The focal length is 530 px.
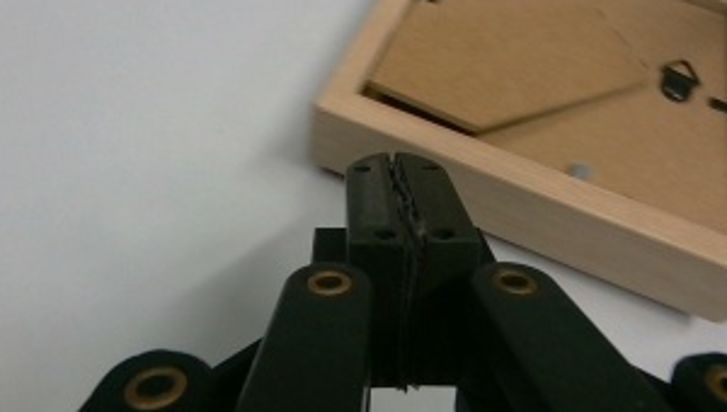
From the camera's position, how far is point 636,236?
0.442 ft

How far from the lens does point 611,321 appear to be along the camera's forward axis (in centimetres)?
14.8

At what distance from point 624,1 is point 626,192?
0.084 meters

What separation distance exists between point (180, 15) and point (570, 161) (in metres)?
0.140

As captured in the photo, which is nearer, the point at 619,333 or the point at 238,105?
the point at 619,333

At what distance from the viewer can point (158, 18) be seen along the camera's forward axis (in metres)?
0.182

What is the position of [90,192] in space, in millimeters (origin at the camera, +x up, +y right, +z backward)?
(4, -77, -144)

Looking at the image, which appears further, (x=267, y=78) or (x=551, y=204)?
(x=267, y=78)

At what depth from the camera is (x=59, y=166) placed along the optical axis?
14.7cm

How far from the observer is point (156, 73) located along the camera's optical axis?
169 mm

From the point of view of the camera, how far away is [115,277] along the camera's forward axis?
0.437ft

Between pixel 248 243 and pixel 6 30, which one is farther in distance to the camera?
pixel 6 30

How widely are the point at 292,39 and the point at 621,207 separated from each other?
4.72 inches

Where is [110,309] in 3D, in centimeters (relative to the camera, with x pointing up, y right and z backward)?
(-2.6, -6.3, -12.9)

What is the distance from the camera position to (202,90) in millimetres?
168

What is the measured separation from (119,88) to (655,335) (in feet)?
0.572

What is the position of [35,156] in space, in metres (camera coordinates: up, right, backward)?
(0.014, -0.095, -0.147)

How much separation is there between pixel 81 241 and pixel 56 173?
2.4 cm

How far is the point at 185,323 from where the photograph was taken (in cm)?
13.0

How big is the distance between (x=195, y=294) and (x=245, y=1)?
115 mm

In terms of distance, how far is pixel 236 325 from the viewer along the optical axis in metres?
0.132
